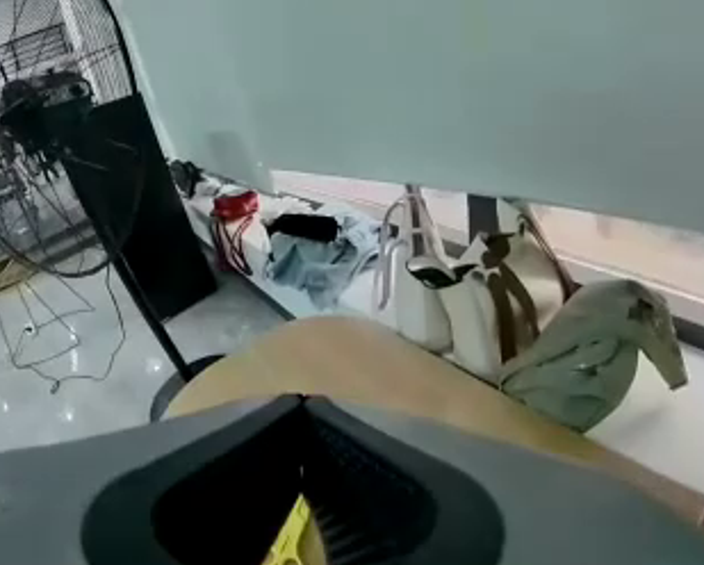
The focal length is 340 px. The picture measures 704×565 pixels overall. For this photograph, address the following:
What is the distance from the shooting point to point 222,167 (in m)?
1.576

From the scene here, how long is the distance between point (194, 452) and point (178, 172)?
221.3cm

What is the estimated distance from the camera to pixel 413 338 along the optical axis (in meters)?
0.648

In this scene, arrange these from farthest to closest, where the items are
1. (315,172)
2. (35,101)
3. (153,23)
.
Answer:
(153,23)
(315,172)
(35,101)

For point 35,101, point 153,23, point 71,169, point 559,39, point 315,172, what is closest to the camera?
point 559,39

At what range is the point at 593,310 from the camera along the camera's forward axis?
457mm

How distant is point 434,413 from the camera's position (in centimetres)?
51.7

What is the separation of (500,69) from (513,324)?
41.9 centimetres

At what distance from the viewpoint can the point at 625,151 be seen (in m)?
0.439

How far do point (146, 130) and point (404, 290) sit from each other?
4.140 ft

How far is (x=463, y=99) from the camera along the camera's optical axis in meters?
0.571

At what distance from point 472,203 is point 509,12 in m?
0.393

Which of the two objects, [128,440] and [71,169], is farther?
[71,169]

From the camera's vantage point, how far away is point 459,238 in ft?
2.519

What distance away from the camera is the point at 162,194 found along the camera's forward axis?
135.1cm

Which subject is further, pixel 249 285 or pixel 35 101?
pixel 249 285

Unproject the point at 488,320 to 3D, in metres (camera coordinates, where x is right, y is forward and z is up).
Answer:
(0.209, 0.520, -0.060)

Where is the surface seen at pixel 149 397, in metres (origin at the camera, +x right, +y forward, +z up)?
(-0.772, 1.194, -0.475)

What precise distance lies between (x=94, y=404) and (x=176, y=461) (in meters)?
1.578

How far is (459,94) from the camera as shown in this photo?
57.0 centimetres

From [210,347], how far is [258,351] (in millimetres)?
831

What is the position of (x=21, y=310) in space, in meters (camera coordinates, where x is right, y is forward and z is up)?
(-2.383, 1.869, -0.310)

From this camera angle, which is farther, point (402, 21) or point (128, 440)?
point (402, 21)
